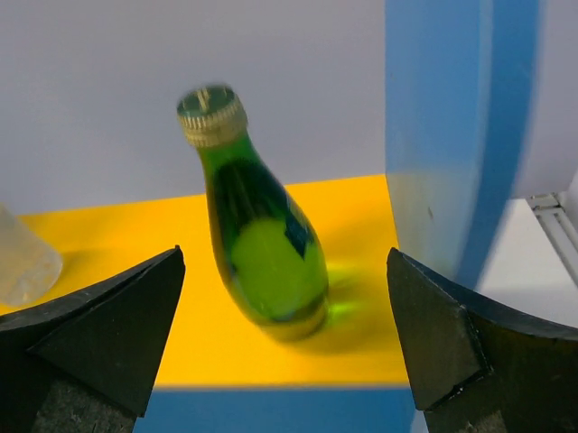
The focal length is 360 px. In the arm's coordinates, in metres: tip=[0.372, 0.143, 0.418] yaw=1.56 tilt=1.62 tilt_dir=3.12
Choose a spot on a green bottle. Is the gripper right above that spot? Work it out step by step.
Green bottle: at (267, 252)
Going straight down, the gripper lands at: (330, 370)
Error right in the picture ≈ -0.018 m
Error up in the picture ≈ 0.030 m
Picture right, in the arm's axes = (cos(yaw), sin(yaw)) = (cos(1.56), sin(1.56)) = (0.011, 1.000)
Picture up, in the arm's axes = (-sin(yaw), cos(yaw)) = (-1.000, 0.011)
Move = error right × picture right + error up × picture up = -0.018 × (0.011, 1.000) + 0.030 × (-1.000, 0.011) = (-0.030, -0.018) m
Goal = tip + move = (0.372, 0.143) + (-0.030, -0.018) = (0.342, 0.125) m
Length of the move = √((-0.030)² + (-0.018)²) = 0.035 m
Lined up (within 0.02 m)? 0.035 ≥ 0.02, so no
